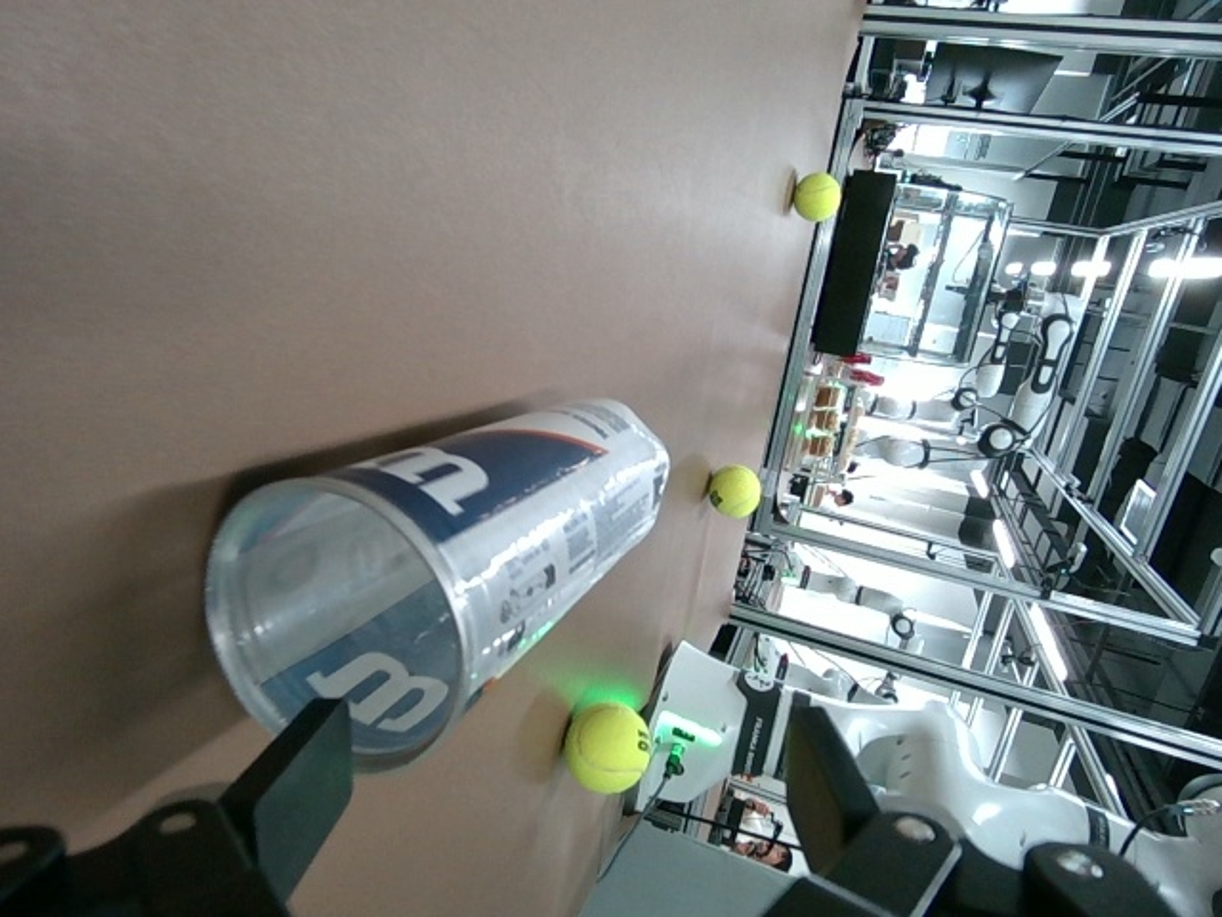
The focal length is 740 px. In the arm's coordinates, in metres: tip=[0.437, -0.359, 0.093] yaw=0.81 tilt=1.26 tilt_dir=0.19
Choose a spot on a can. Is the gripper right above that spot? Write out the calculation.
Can: at (442, 572)
Spot straight below the gripper: (238, 629)
Error right in the picture ≈ 0.023 m
Error up in the picture ≈ 0.016 m
Picture right, in the arm's axes = (cos(yaw), sin(yaw)) = (cos(0.81), sin(0.81)) = (0.689, 0.724)
Picture up, in the arm's axes = (-sin(yaw), cos(yaw)) = (-0.724, 0.689)
Move = error right × picture right + error up × picture up = 0.023 × (0.689, 0.724) + 0.016 × (-0.724, 0.689) = (0.004, 0.028) m
Goal = tip + move = (0.437, -0.359) + (0.004, 0.028) = (0.441, -0.331) m
Length of the move = √(0.004² + 0.028²) = 0.028 m
Lined up (within 0.02 m)? 0.028 ≥ 0.02, so no
